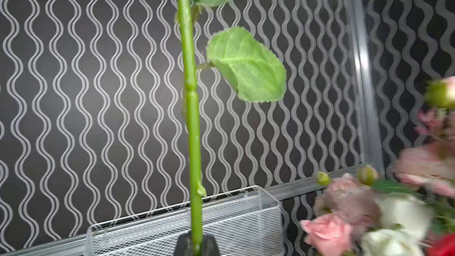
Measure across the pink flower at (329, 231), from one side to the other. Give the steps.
Real size ≈ 5.0 cm
Opposite edges: (316, 247), (341, 218)
Size in the image = √((341 − 316)² + (247 − 218)²) = 38 px
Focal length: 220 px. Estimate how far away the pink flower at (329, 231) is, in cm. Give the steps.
Depth = focal length × real size ÷ size in the image = 220 × 5.0 ÷ 38 = 28.9 cm
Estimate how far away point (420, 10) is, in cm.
56.1
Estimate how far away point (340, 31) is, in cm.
71.7
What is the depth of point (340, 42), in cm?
71.6
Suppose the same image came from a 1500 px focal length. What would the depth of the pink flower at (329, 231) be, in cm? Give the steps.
Depth = focal length × real size ÷ size in the image = 1500 × 5.0 ÷ 38 = 197.4 cm
